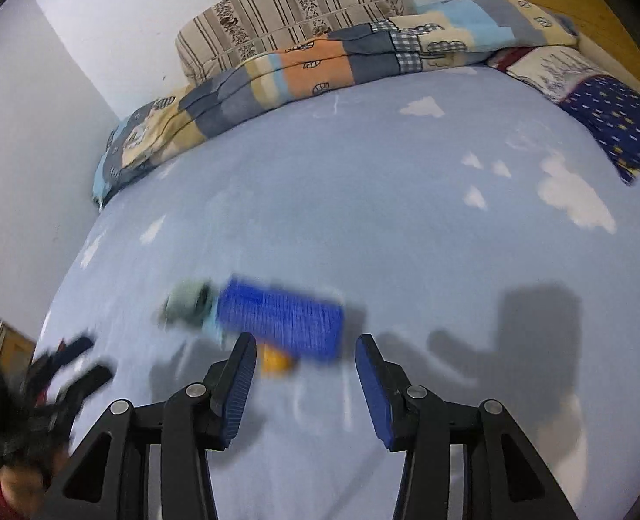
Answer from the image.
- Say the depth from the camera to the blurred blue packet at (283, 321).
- About 19.6 cm from the camera.
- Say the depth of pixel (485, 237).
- About 22.4 cm from the camera.
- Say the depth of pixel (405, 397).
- About 7.2 cm from the camera.
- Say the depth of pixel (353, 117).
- About 45.3 cm from the camera.
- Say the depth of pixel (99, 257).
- About 53.9 cm from the camera.
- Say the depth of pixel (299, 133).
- About 48.1 cm from the camera.
